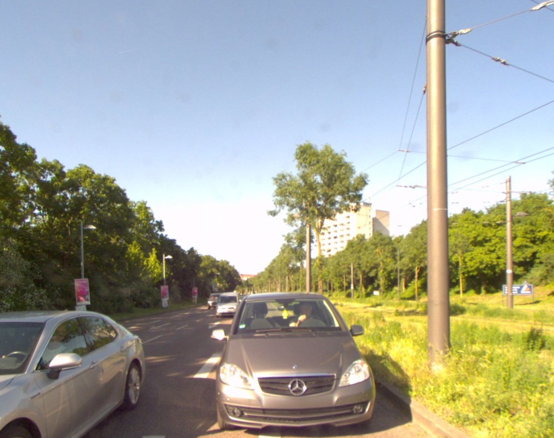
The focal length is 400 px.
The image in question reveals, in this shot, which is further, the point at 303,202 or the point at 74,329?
the point at 303,202

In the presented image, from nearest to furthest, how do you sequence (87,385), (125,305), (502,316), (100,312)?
1. (87,385)
2. (502,316)
3. (100,312)
4. (125,305)

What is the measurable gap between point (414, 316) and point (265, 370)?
67.7ft

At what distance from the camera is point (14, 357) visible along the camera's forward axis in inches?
187

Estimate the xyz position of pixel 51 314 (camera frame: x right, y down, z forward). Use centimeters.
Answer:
(-1518, 627, 2531)

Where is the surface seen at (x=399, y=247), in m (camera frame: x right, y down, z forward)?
(11.95, 3.03, 41.28)

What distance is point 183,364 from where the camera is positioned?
9.40m

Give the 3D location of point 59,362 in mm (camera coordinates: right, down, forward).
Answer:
(-2261, 1451, 3804)

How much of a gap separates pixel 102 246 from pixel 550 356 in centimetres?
3351

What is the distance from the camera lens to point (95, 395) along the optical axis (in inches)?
157

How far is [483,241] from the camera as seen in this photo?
52.9 meters

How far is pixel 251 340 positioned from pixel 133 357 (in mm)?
1734

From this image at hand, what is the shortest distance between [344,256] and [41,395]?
6759 cm

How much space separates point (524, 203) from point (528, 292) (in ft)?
67.5

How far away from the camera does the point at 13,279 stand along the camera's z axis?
21904 mm

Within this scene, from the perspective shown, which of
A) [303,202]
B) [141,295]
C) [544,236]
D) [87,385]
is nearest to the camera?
[87,385]

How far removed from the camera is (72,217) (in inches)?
1272

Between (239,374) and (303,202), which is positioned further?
(303,202)

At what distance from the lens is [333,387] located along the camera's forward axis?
3.93 metres

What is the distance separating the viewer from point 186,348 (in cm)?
1242

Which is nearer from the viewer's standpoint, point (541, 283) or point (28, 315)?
point (28, 315)

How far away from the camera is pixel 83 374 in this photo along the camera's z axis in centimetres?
388

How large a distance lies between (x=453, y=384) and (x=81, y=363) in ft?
15.9
